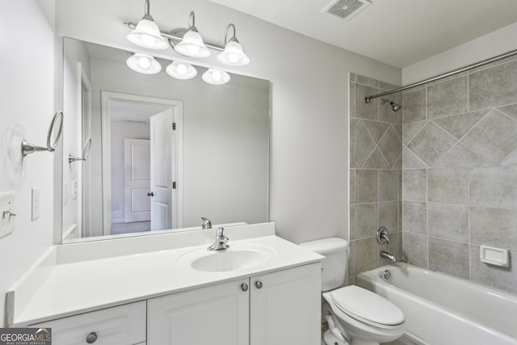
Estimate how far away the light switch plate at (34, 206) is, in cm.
92.1
